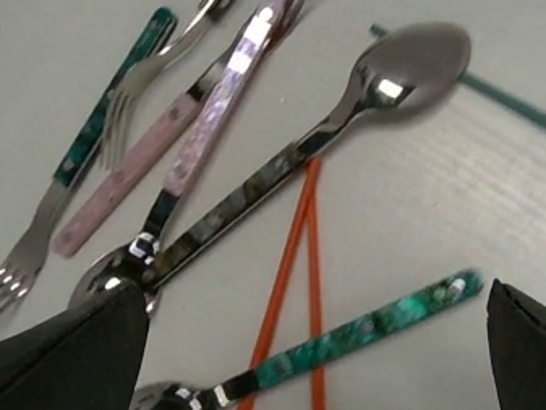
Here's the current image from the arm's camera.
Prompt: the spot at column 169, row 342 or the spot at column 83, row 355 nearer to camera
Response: The spot at column 83, row 355

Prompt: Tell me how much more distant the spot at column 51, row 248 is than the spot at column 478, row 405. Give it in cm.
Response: 10.1 centimetres

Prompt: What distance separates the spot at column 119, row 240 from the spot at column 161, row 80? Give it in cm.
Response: 9.2 centimetres

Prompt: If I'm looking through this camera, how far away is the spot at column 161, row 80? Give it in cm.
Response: 36.5 centimetres

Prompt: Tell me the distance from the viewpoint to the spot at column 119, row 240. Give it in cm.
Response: 36.0 centimetres

